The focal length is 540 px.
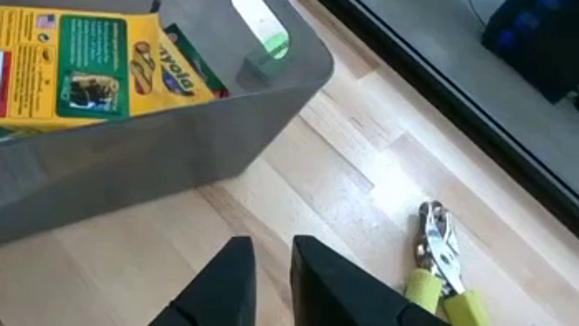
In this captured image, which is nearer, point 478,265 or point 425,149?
point 478,265

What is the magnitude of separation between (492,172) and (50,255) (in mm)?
331

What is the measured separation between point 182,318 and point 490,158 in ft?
1.352

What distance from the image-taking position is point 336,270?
0.297ft

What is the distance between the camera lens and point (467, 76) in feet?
7.755

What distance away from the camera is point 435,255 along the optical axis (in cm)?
32.5

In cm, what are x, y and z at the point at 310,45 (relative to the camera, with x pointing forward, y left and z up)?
(28.4, -1.0, 6.1)

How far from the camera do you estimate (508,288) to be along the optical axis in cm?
35.7

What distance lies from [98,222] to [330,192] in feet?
0.476

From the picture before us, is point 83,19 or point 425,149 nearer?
point 83,19

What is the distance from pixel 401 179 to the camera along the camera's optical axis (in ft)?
1.232

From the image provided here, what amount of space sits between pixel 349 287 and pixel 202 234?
20.0 centimetres

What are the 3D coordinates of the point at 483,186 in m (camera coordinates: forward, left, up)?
(0.416, -0.142, -0.017)

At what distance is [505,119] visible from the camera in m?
2.283

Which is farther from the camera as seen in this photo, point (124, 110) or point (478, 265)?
point (478, 265)

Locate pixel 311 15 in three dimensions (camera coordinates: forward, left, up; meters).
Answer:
(0.456, -0.017, 0.122)

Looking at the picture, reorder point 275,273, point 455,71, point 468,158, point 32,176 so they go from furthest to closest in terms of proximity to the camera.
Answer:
point 455,71, point 468,158, point 275,273, point 32,176

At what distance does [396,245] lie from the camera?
33.5cm

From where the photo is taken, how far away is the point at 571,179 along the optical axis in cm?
221.3

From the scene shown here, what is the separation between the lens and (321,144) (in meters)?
0.361

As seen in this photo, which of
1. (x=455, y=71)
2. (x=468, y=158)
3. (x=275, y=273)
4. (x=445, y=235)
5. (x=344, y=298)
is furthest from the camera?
(x=455, y=71)

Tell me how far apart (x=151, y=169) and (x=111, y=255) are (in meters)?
0.046

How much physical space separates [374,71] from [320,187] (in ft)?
0.490
